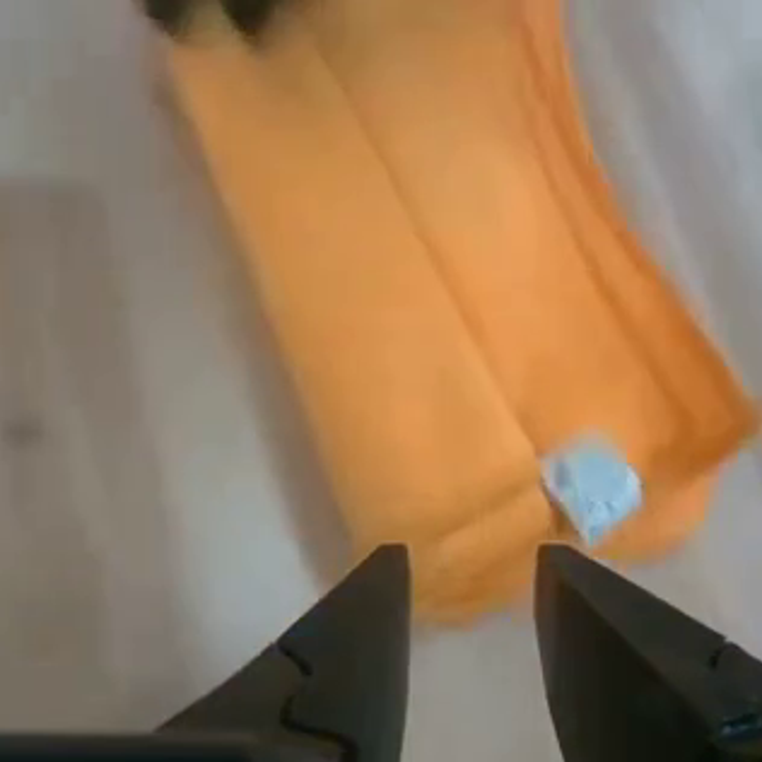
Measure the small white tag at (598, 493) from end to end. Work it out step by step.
True size ≈ 2.4 cm
Endpoints: (563, 445), (621, 525)
Size in pixels = √((621 − 563)² + (525 − 445)²) = 99 px
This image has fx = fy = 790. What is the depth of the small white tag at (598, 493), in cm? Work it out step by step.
Depth = focal length × true size / size in pixels = 790 × 2.4 / 99 = 19.2 cm
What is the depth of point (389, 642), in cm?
7.7
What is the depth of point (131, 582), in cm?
14.7
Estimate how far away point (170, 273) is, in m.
0.173
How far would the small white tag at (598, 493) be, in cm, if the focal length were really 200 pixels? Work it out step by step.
Depth = focal length × true size / size in pixels = 200 × 2.4 / 99 = 4.8 cm
